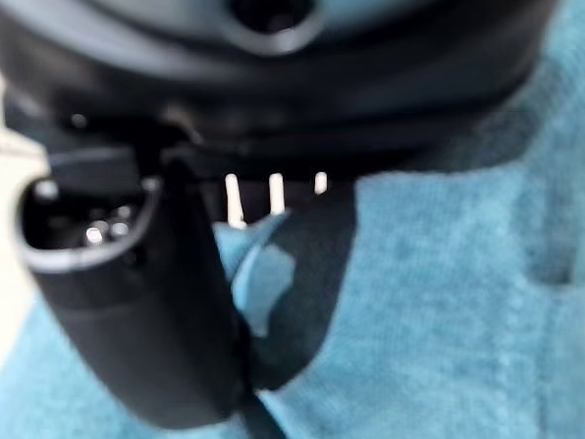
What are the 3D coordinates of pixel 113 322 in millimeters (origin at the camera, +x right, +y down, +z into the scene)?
(-41, 24, 67)

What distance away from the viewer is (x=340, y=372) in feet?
0.339

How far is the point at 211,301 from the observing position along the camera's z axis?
80mm

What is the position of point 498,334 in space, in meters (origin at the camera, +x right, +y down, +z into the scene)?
(0.063, 0.036, 0.091)

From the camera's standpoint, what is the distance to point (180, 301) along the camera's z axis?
2.84 inches

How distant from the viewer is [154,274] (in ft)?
0.215

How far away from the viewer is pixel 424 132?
6.1cm

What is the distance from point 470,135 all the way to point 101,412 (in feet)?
0.615

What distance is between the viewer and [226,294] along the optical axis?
0.087 metres

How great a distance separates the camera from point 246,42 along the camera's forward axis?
4.4 cm

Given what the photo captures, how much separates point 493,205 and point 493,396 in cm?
5.9

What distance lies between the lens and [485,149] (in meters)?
0.098

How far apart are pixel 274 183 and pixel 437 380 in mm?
94

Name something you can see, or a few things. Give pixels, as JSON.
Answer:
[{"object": "fabric", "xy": [441, 310]}]

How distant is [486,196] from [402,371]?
0.063m

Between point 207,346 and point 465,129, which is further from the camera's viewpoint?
point 207,346

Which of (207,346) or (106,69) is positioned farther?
(207,346)

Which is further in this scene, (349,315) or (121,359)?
(349,315)
